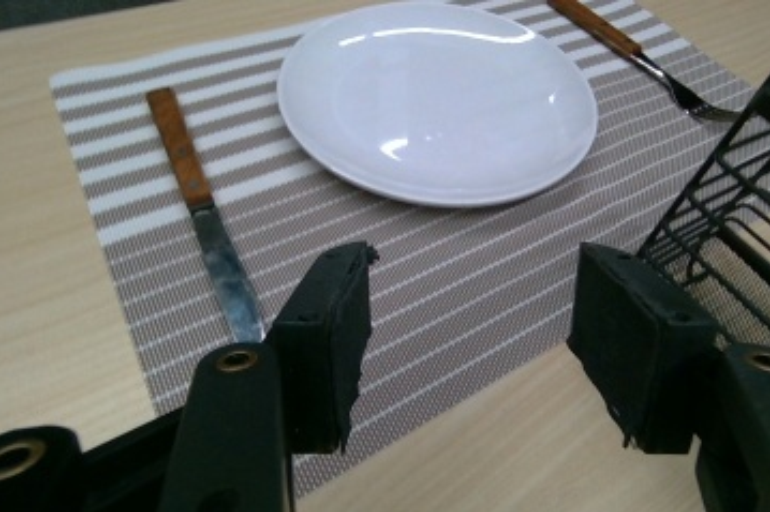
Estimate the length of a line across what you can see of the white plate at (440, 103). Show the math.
Physical size ~ 19.9 cm
Edge pixels: (277, 93), (598, 116)
Apparent size = sqrt((598 - 277)**2 + (116 - 93)**2) = 322 px
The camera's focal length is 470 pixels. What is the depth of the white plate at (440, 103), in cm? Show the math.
Depth = focal length * physical size / apparent size = 470 * 19.9 / 322 = 29.0 cm
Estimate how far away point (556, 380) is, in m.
0.212
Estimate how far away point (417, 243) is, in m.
0.247
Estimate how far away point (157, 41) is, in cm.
32.7
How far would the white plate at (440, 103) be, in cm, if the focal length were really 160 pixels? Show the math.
Depth = focal length * physical size / apparent size = 160 * 19.9 / 322 = 9.9 cm
